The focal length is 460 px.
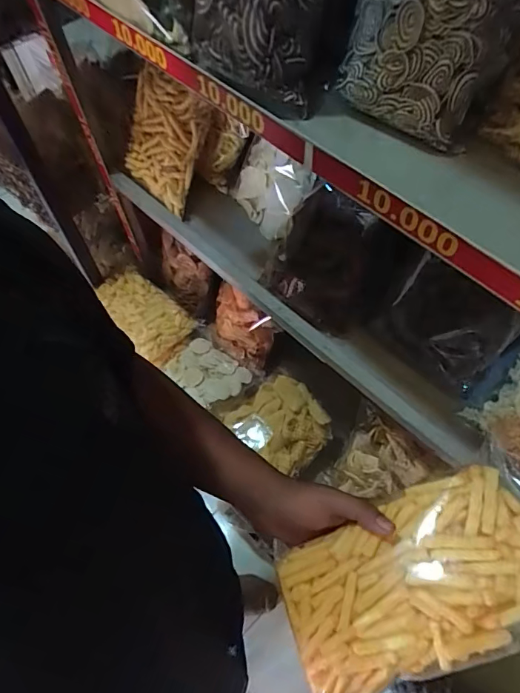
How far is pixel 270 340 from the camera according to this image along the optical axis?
2.943 ft

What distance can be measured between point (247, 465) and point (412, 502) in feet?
0.537

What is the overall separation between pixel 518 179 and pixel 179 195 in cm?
52.9

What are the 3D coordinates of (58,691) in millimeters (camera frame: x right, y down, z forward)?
(-212, 362, 481)

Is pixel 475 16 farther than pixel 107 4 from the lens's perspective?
No

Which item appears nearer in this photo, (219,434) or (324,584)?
(324,584)

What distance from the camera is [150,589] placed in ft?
1.824

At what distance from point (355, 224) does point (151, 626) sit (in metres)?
0.535

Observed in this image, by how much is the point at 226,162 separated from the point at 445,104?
506 millimetres

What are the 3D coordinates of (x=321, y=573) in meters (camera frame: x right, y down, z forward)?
(0.055, 0.204, 0.412)

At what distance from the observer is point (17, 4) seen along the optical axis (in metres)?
0.594

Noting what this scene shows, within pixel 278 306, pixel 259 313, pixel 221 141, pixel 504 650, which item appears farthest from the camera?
pixel 259 313

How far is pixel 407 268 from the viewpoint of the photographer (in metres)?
0.561

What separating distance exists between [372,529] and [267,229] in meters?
0.501

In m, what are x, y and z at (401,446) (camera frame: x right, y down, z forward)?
(0.222, 0.157, 0.717)

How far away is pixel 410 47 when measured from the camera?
339 millimetres

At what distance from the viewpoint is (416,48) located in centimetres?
33.4

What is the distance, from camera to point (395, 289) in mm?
585

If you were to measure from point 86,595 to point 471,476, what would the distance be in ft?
1.497

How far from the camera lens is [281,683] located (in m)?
1.199

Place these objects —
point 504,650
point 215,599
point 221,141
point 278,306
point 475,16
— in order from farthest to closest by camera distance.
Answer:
point 221,141 > point 278,306 > point 215,599 > point 504,650 > point 475,16

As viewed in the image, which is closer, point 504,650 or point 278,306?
point 504,650

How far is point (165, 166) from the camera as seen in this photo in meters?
0.733
